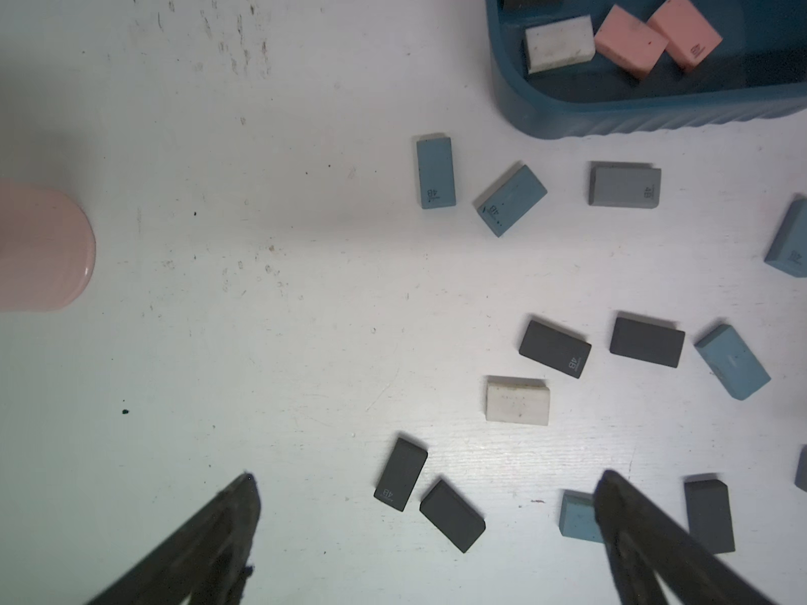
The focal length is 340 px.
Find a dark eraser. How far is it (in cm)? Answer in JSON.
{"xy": [408, 457], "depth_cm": 25.0}
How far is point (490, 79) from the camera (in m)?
0.247
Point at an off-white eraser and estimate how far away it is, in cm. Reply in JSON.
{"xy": [560, 45], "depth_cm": 23.1}
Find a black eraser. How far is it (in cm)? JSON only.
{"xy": [643, 341], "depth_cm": 23.8}
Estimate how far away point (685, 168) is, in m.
0.241
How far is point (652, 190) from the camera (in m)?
0.234
